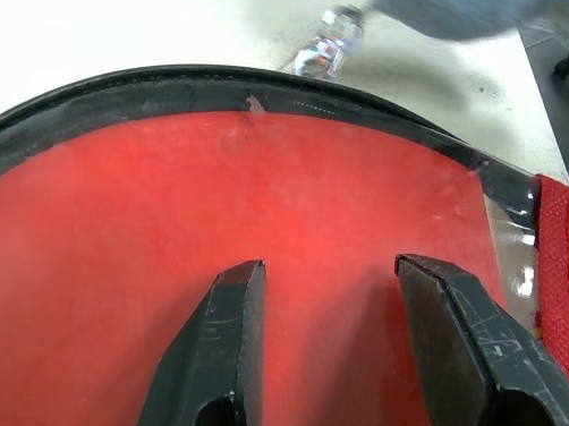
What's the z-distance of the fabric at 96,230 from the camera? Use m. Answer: Approximately 0.104 m.
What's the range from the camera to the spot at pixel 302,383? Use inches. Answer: Approximately 3.7 in.
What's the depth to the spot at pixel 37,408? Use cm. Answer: Approximately 8.5 cm.
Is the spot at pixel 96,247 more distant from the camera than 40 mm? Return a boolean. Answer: True
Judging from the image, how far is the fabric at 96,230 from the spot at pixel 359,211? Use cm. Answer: Approximately 6.5 cm.
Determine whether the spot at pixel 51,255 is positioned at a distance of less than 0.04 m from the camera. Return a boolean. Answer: False
